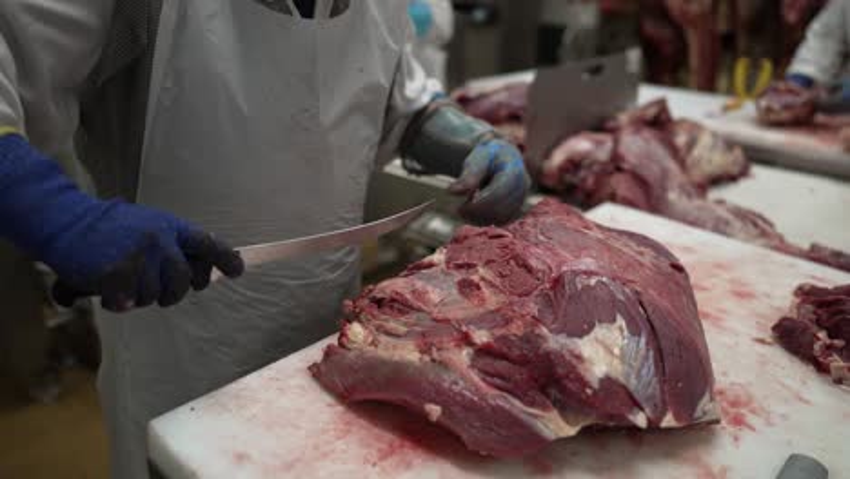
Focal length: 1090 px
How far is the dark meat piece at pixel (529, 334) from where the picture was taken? About 1.16 m from the camera.
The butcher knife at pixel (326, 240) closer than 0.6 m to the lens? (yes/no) no
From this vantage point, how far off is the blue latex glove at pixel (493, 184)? 1.50 m or so.
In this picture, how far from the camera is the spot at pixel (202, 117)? About 1.26 m.
